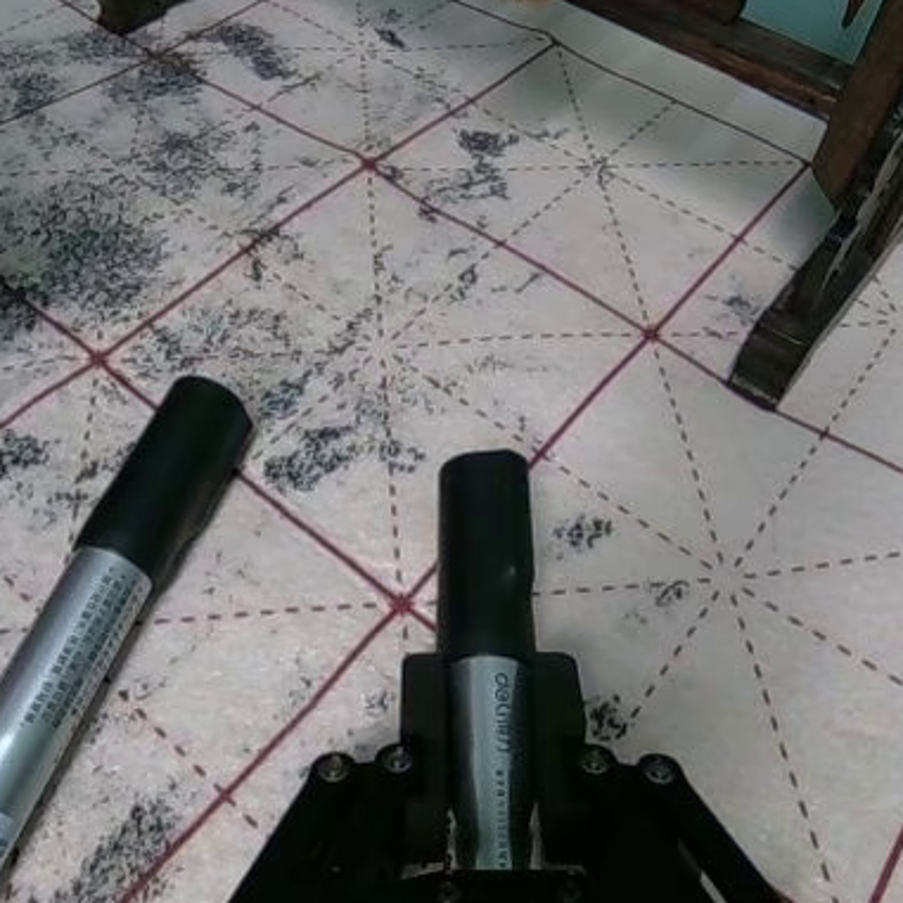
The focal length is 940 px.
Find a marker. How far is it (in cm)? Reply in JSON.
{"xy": [169, 487], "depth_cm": 18.8}
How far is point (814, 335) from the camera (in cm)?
21.6
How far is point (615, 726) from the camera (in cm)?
17.6
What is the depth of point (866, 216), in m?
0.206
